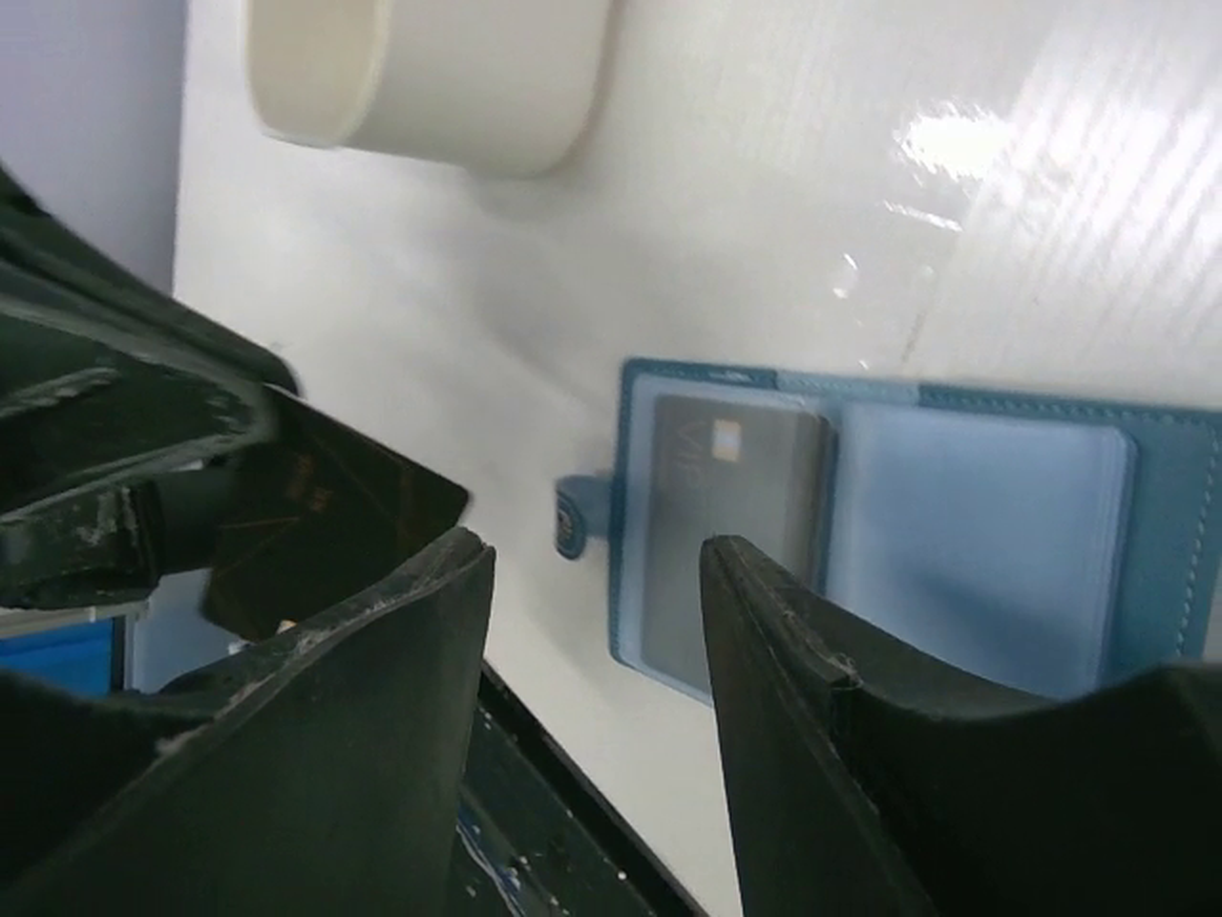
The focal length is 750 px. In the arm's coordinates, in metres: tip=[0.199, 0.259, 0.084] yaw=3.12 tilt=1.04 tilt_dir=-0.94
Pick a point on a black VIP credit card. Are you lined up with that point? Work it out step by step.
Black VIP credit card: at (739, 469)
Where the gripper would land, going straight down: (793, 503)
Error right in the image ≈ -0.018 m
Error up in the image ≈ 0.008 m
Image right, in the arm's axes = (cos(yaw), sin(yaw)) = (cos(3.12), sin(3.12)) = (-1.000, 0.022)
Image up, in the arm's axes = (-sin(yaw), cos(yaw)) = (-0.022, -1.000)
Move = error right × image right + error up × image up = -0.018 × (-1.000, 0.022) + 0.008 × (-0.022, -1.000) = (0.018, -0.008) m
Target = tip + move = (0.199, 0.259) + (0.018, -0.008) = (0.217, 0.251) m
Distance to move = √(0.018² + (-0.008)²) = 0.01970 m
Lined up (within 0.02 m)? 0.01970 < 0.02, so yes
